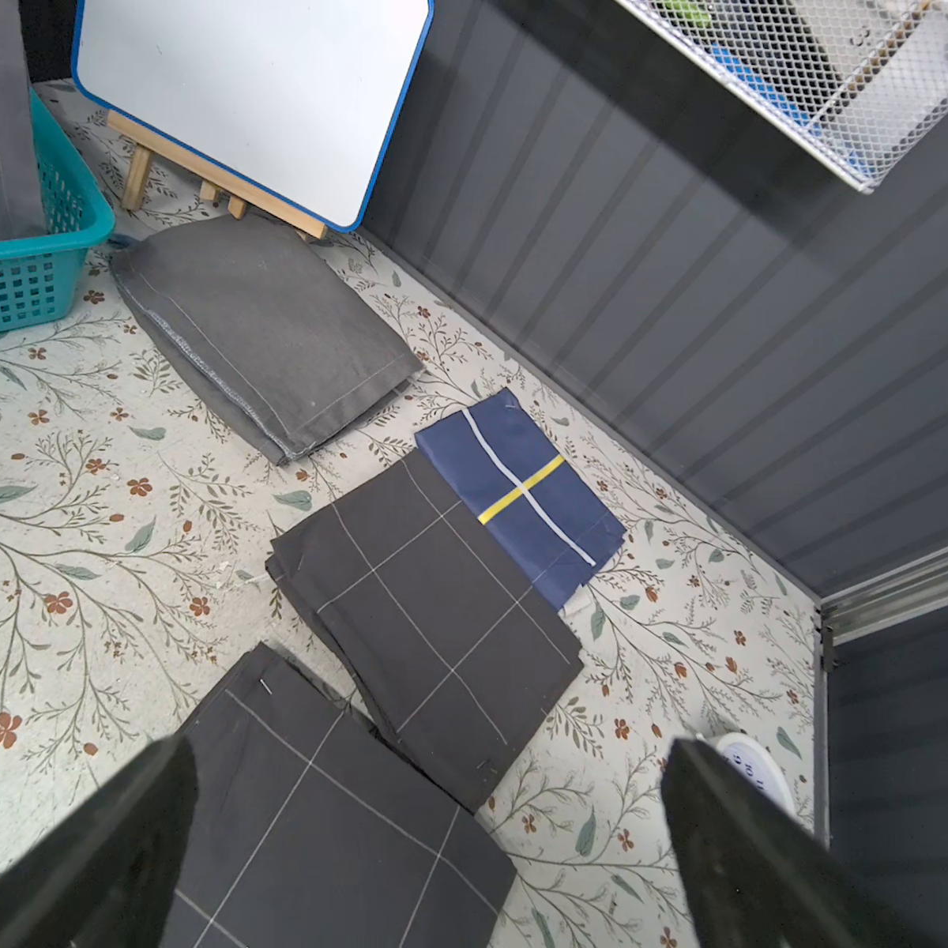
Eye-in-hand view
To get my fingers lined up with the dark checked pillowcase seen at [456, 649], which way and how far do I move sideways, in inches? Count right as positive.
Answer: 0.5
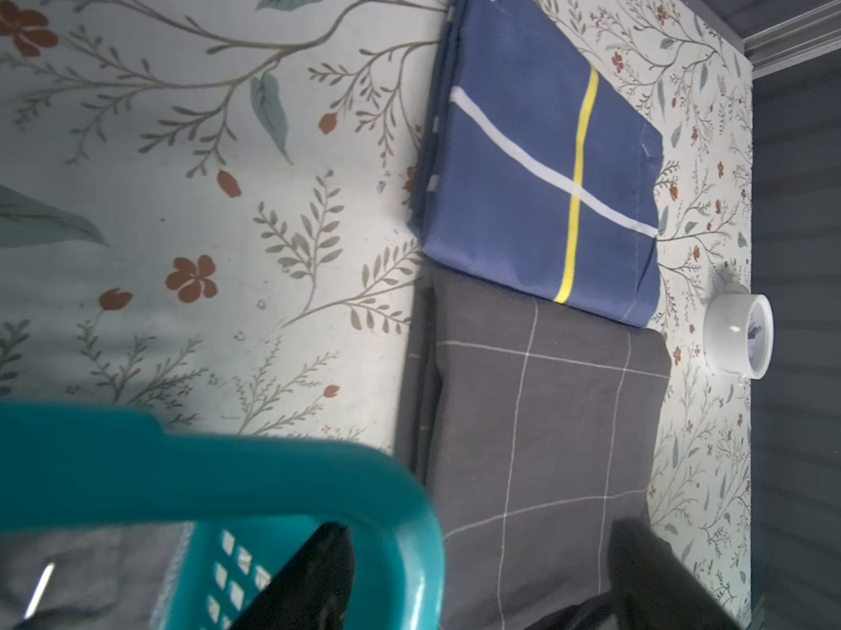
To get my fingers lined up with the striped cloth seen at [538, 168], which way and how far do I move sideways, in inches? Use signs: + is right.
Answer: 1.4
